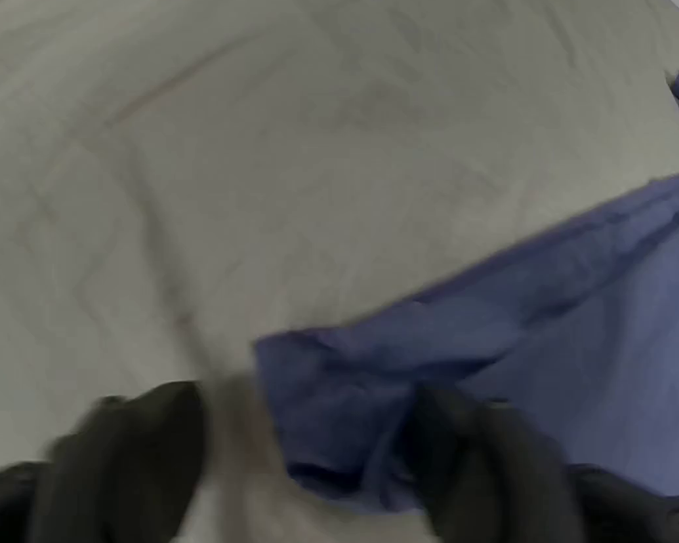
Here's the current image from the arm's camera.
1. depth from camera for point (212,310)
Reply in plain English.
About 13.0 centimeters from the camera.
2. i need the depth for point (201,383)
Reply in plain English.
Looks like 12.2 centimeters.
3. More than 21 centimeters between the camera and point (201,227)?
No
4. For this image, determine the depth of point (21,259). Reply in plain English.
11.6 centimeters, roughly.
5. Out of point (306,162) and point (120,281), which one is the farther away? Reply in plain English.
Point (306,162) is the more distant one.
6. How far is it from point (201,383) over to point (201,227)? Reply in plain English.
I get 5.9 centimeters.
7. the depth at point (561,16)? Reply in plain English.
26.0 centimeters.
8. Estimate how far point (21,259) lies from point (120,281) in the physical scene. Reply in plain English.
About 4.9 centimeters apart.
